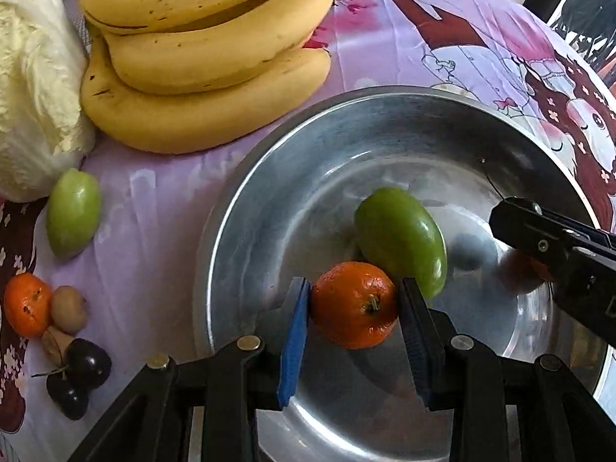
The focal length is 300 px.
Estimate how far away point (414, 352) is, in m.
0.09
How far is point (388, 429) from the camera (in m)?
0.12
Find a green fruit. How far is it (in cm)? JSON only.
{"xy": [400, 238], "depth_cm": 13.0}
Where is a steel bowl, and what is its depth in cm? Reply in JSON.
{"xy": [356, 441], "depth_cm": 11.5}
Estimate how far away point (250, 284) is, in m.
0.13
